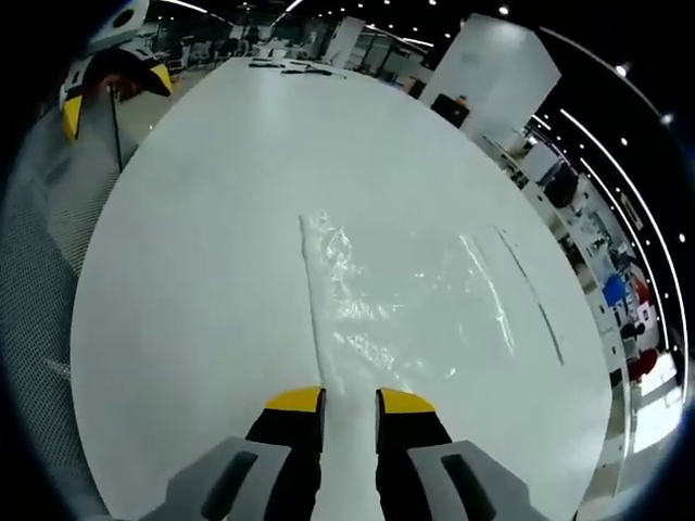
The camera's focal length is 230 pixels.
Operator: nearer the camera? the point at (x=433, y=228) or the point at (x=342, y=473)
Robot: The point at (x=342, y=473)
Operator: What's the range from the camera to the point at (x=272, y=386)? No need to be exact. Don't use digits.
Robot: Twelve centimetres
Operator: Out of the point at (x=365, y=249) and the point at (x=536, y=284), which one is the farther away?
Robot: The point at (x=536, y=284)
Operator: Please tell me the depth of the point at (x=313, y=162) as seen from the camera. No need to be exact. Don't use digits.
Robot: Twenty-five centimetres
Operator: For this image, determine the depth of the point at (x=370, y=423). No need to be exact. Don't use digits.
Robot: Thirteen centimetres
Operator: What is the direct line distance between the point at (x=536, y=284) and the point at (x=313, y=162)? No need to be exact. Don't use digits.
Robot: Forty-three centimetres
